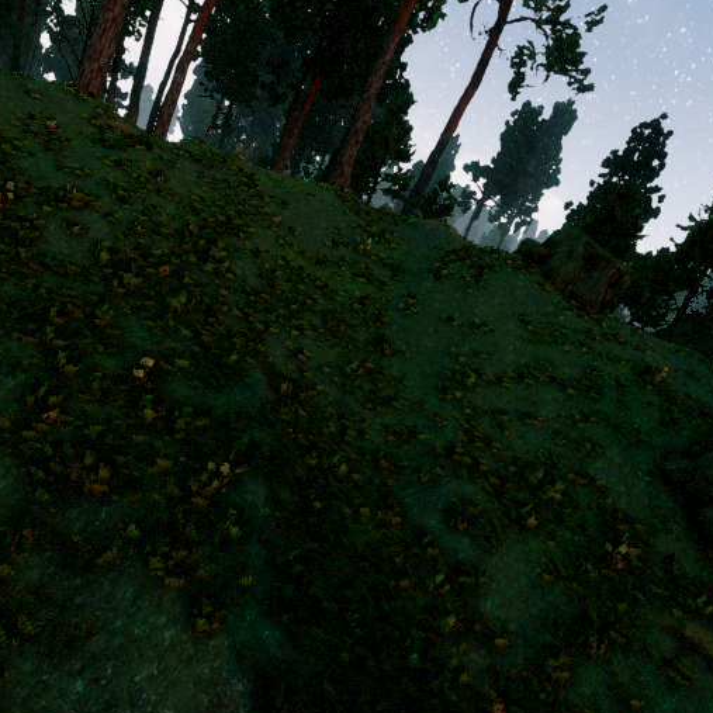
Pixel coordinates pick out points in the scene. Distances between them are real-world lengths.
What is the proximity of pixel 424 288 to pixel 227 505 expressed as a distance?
11.1 meters

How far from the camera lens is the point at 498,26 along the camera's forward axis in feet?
158

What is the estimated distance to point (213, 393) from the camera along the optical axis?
9.64m

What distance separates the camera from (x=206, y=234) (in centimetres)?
1409

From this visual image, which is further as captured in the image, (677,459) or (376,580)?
(677,459)

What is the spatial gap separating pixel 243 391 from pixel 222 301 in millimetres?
3438

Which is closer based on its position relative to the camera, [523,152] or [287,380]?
[287,380]

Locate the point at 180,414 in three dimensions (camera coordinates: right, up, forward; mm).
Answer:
(-3421, -1127, 8473)

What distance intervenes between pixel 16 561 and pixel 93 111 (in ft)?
52.6

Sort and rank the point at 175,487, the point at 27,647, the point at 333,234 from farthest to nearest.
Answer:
the point at 333,234 → the point at 175,487 → the point at 27,647

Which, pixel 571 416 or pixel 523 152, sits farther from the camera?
pixel 523 152

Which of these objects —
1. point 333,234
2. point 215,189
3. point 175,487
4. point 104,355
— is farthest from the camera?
point 333,234

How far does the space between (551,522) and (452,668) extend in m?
4.82

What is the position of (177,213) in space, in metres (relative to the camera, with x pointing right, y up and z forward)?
(-5.72, 4.55, 14.15)

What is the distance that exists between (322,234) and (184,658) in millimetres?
14544

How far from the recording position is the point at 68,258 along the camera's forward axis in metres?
10.9

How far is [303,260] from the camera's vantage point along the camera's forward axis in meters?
16.0

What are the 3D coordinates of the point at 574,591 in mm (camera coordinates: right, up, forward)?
(4554, -4955, 9622)

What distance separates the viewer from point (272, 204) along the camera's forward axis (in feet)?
55.5

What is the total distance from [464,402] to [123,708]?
407 inches

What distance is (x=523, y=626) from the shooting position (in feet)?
29.1

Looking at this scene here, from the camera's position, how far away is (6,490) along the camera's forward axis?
6.15 m

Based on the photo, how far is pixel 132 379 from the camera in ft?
29.2
